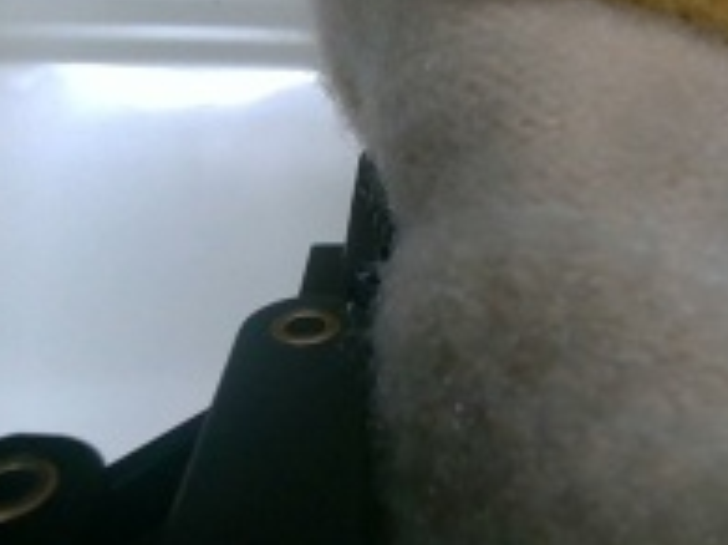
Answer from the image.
Input: What's the depth of pixel x=662, y=5 in this frame? Report lengths in cm.
Output: 6.9
Input: Tell me the distance from the camera to the grey-and-yellow plush toy @ x=588, y=334. Report lengths in cm.
Output: 6.2
Input: Check: pixel x=330, y=375 nearer than 3.7 cm to camera? Answer yes or no.
Output: no
